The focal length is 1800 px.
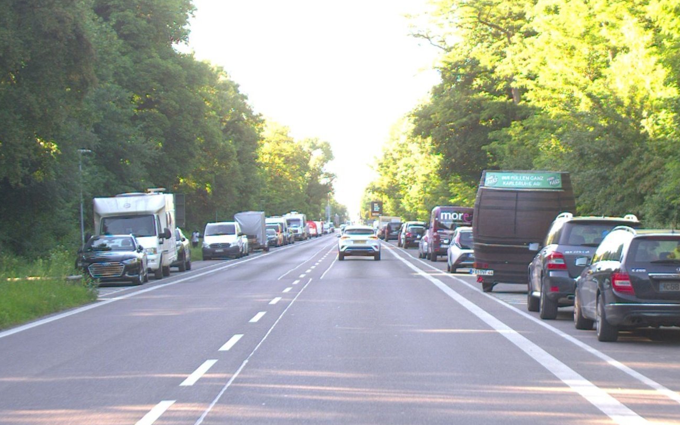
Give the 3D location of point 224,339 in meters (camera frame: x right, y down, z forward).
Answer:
(-1.49, 1.63, 23.31)

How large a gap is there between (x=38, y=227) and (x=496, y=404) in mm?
60109

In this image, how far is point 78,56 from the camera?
50.5 metres

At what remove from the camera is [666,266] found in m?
22.2

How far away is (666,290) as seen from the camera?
22079 mm

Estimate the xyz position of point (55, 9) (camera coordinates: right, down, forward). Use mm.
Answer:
(-7937, -5627, 50469)

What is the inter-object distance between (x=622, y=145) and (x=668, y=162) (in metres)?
4.26

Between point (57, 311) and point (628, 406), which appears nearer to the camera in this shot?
point (628, 406)

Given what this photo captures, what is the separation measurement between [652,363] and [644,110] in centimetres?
4966

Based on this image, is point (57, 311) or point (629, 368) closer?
point (629, 368)

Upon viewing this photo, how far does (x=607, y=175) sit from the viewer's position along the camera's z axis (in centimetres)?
6702

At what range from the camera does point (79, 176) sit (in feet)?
238

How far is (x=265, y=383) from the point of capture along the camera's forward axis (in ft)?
55.6

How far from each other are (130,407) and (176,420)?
127 cm

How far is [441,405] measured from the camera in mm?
15039

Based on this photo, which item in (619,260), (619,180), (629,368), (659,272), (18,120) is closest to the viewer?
(629,368)

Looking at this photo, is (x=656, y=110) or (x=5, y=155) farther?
(x=656, y=110)

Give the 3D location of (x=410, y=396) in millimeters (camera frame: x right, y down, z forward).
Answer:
(622, 1606, 15818)

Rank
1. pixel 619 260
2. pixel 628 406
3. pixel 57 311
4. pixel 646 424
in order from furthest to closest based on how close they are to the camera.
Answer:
1. pixel 57 311
2. pixel 619 260
3. pixel 628 406
4. pixel 646 424

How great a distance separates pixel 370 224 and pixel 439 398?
61.6m

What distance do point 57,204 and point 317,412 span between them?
62.4 meters

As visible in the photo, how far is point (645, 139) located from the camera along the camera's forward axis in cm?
6739

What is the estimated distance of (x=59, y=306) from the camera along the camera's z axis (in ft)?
106
